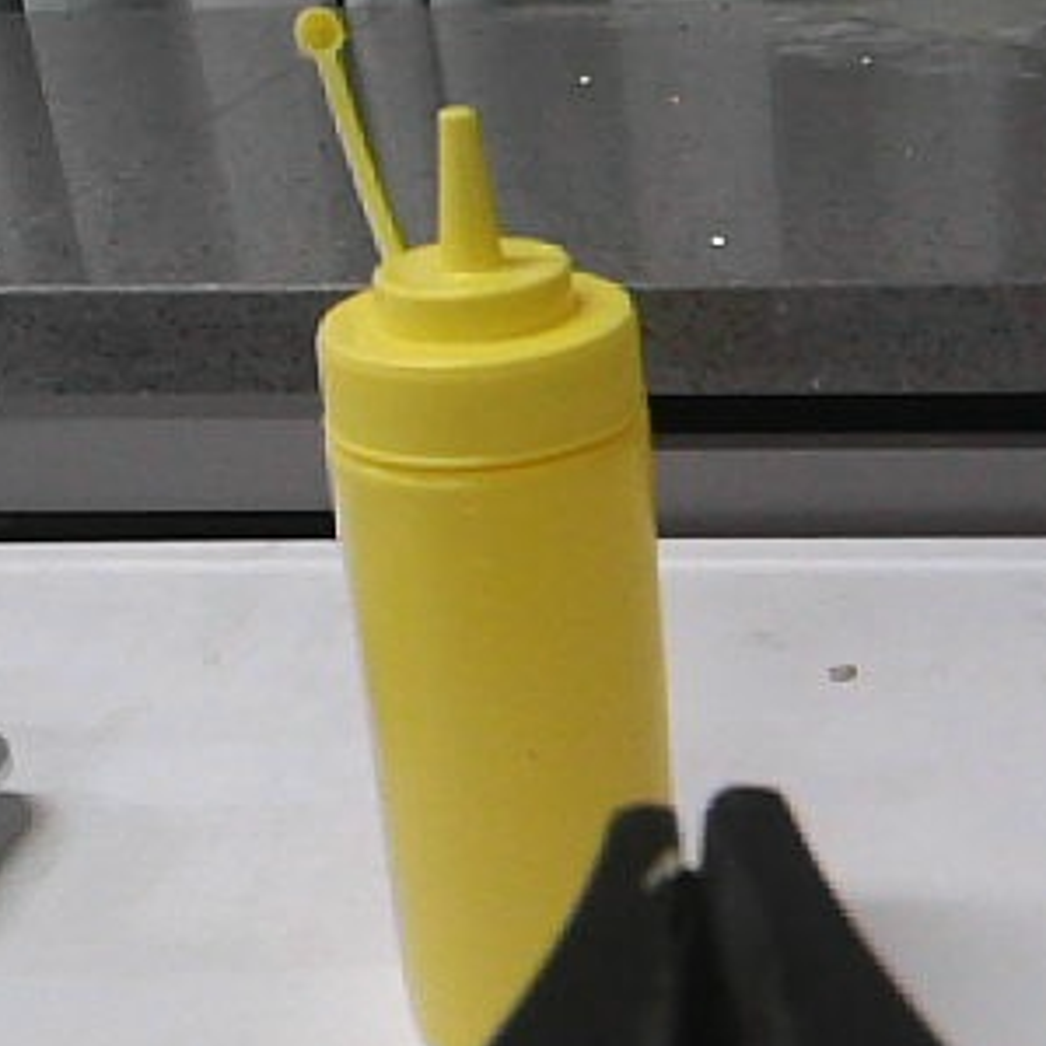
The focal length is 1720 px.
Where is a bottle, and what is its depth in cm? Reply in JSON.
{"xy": [484, 365], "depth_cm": 31.1}
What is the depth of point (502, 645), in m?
0.33
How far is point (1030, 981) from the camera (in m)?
0.40
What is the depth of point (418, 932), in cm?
36.9
